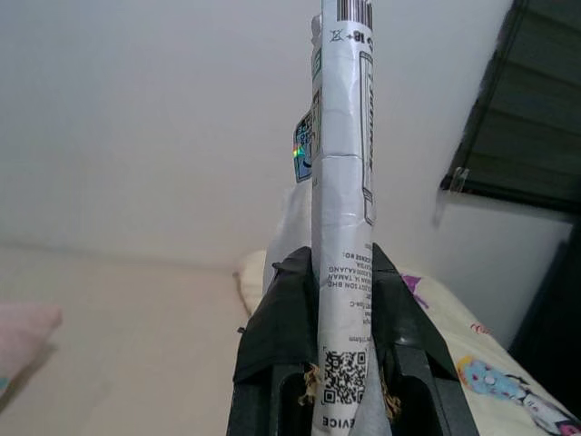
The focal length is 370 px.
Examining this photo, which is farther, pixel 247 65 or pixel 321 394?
pixel 247 65

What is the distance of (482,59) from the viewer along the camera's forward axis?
3.120 feet

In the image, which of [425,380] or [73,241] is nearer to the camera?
[425,380]

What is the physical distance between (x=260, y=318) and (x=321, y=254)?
0.059ft

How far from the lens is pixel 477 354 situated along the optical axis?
0.84 metres

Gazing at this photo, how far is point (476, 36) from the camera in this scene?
92.3cm

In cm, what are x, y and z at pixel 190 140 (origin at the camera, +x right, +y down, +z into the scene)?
(-23.1, -17.2, 83.4)

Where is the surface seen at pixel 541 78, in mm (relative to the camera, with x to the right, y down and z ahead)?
(671, -373, 995)

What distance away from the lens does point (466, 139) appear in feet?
3.35

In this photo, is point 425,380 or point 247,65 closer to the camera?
point 425,380

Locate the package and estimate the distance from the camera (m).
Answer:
(343, 183), 0.081 m

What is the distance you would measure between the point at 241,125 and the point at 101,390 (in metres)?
0.58

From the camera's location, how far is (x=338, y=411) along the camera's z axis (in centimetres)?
6.8

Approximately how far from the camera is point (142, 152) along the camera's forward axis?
82.2 centimetres

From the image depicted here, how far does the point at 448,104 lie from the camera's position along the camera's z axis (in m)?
0.97

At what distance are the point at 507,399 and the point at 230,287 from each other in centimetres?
61.3

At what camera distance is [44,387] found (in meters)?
0.53

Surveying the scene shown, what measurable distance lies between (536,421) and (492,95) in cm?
76.0
